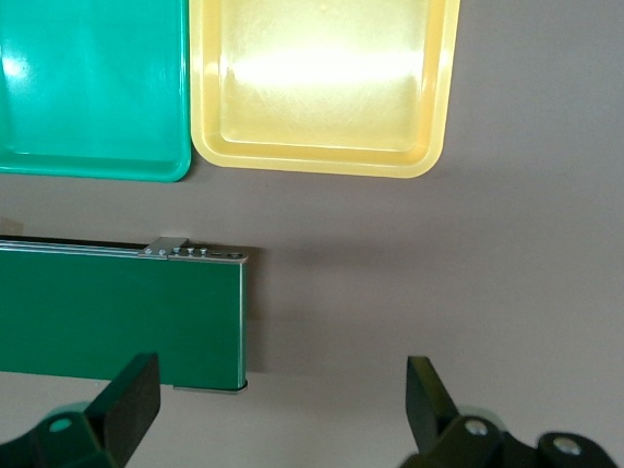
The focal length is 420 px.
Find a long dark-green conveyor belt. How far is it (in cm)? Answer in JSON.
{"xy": [94, 314], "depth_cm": 45.8}
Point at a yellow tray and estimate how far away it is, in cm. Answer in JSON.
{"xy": [323, 57], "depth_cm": 44.6}
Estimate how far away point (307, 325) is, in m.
0.52
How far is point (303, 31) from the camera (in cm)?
44.1
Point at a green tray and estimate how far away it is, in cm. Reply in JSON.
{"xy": [71, 57], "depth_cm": 46.3}
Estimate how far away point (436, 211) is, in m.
0.48
